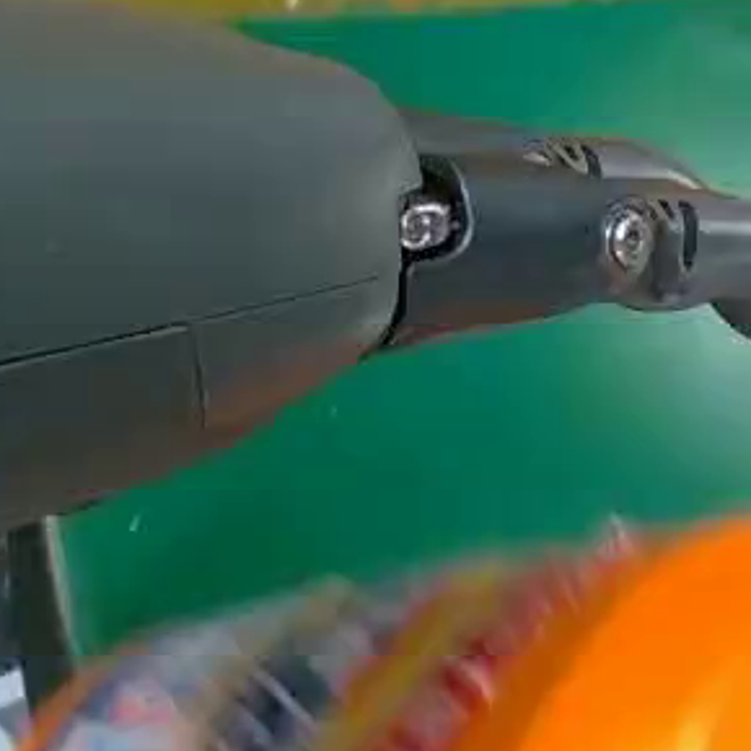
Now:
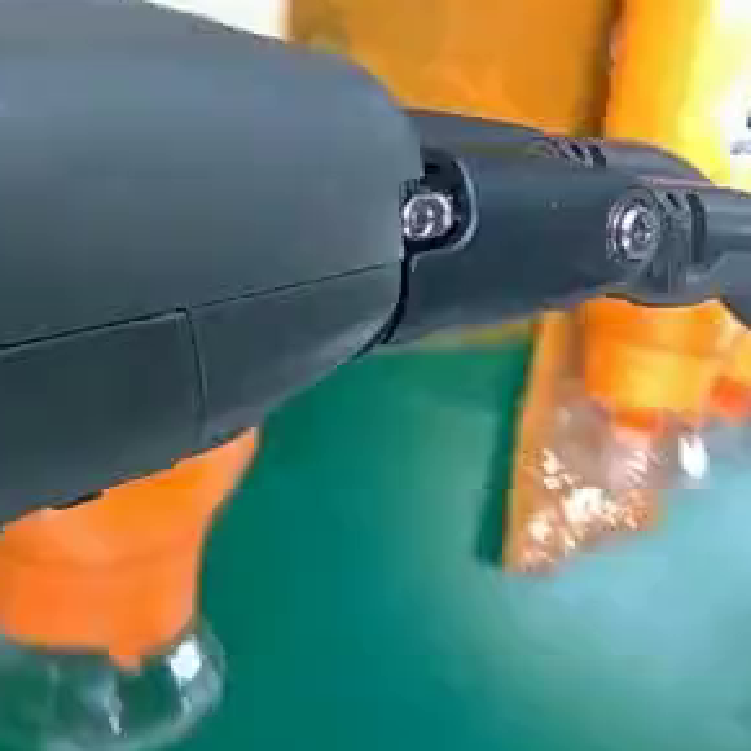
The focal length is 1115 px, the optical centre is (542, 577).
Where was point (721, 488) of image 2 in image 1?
out of view
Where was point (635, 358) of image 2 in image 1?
out of view
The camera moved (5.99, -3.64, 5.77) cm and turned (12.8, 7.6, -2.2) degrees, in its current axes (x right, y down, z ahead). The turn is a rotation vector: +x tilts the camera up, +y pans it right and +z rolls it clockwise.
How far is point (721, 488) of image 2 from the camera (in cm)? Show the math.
In image 1: out of view, so can't triangulate
Estimated depth ≈ 57.7 cm
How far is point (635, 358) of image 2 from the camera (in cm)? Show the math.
In image 1: out of view, so can't triangulate
Estimated depth ≈ 40.2 cm
